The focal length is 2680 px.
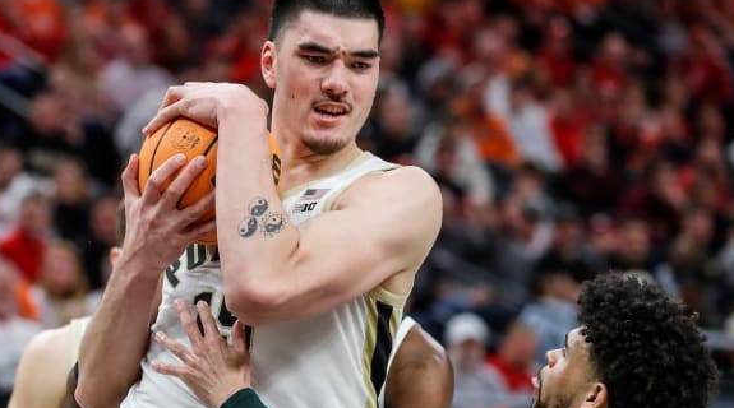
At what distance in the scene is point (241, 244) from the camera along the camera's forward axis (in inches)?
244

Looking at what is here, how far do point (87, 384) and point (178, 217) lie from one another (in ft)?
2.26

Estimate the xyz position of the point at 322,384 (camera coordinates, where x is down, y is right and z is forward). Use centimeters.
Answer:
(45, -11, 664)

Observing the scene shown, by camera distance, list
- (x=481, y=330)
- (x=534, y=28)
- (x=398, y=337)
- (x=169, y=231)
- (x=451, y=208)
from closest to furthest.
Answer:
1. (x=169, y=231)
2. (x=398, y=337)
3. (x=481, y=330)
4. (x=451, y=208)
5. (x=534, y=28)

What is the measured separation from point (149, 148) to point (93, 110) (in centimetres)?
1237

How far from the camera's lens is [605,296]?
688 centimetres

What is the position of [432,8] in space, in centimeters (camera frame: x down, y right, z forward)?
(-178, 59, 2429)

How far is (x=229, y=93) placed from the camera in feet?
21.2

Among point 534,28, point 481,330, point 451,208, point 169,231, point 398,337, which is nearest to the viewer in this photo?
point 169,231

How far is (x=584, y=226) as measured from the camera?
68.6 feet

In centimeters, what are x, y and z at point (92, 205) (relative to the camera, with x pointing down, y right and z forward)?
(1, -172, 1682)

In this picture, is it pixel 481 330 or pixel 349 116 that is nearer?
pixel 349 116

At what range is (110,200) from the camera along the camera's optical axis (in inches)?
645

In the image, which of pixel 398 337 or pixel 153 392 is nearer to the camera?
pixel 153 392

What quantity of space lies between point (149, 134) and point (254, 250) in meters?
0.63

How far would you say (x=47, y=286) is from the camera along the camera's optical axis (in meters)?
15.1

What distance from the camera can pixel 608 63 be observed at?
2470 centimetres

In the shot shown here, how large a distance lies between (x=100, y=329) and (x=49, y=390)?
2.33 metres

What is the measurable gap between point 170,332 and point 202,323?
0.65 ft

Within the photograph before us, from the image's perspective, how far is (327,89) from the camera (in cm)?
690

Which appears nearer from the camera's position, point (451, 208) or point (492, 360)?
point (492, 360)

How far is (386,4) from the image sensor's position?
929 inches

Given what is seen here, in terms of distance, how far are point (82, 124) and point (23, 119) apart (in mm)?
559
